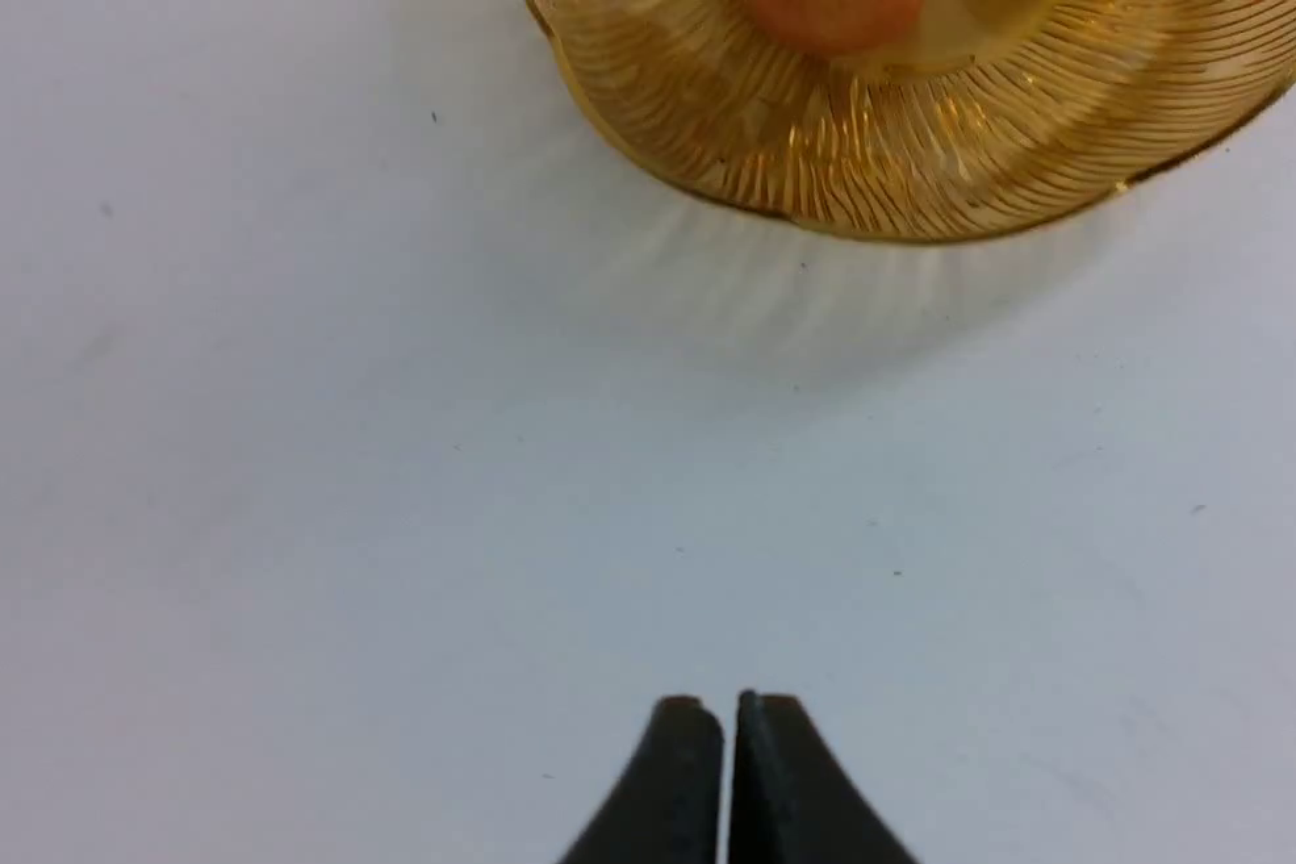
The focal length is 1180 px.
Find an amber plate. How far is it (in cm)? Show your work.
Location: (943, 186)
Endpoints: (588, 122), (1248, 122)
Apparent size = 1248 - 588 = 660 px
Physical size ≈ 18.6 cm
Depth = focal length · physical size / apparent size = 1180 · 18.6 / 660 = 33.3 cm
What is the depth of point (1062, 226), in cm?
36.6
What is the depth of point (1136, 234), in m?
0.363
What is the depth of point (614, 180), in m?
0.382
